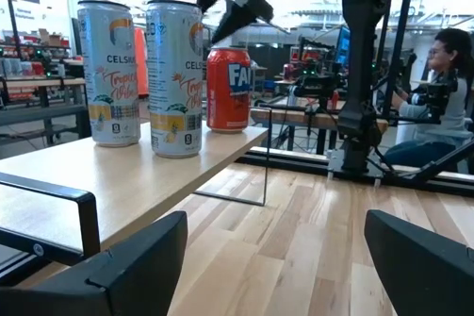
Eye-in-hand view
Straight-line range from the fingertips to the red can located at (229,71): thirty-seven centimetres.
